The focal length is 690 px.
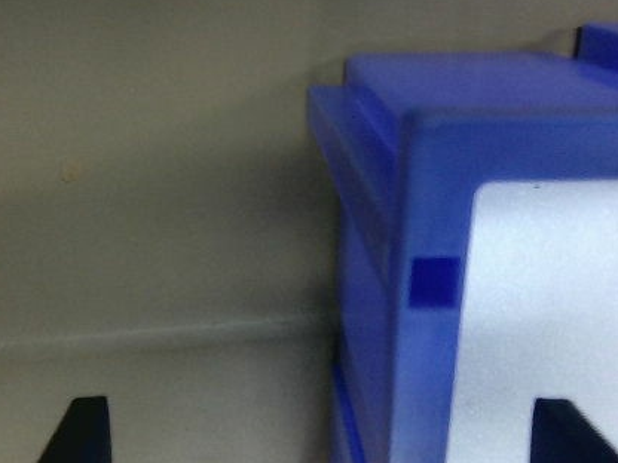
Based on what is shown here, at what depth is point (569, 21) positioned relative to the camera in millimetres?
233

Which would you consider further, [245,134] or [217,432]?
[217,432]

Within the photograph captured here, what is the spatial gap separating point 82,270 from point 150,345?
0.039 metres

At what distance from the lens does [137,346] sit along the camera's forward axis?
26.1cm

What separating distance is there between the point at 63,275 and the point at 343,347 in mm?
108

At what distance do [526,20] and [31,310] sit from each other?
0.203 m

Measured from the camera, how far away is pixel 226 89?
0.228m

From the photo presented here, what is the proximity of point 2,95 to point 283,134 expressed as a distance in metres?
0.095

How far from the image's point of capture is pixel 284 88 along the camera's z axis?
0.231 meters

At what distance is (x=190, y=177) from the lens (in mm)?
239

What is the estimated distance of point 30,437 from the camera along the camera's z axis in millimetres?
272

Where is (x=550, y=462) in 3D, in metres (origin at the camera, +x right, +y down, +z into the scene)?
(0.046, 0.044, 0.138)

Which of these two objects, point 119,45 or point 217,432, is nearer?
point 119,45

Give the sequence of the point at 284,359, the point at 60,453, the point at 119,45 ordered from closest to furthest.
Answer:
1. the point at 60,453
2. the point at 119,45
3. the point at 284,359

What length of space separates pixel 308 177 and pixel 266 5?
6.1 centimetres

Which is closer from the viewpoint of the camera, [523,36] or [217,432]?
[523,36]

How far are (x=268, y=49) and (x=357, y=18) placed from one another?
31 mm

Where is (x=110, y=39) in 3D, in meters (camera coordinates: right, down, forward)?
(-0.065, -0.063, 0.218)

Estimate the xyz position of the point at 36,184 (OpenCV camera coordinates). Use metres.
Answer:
(-0.095, -0.016, 0.233)

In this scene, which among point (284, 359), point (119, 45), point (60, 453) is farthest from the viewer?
point (284, 359)

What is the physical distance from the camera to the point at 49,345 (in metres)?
0.257

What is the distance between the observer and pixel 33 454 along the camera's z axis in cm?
27.5

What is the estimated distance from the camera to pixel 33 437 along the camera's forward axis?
0.272 meters
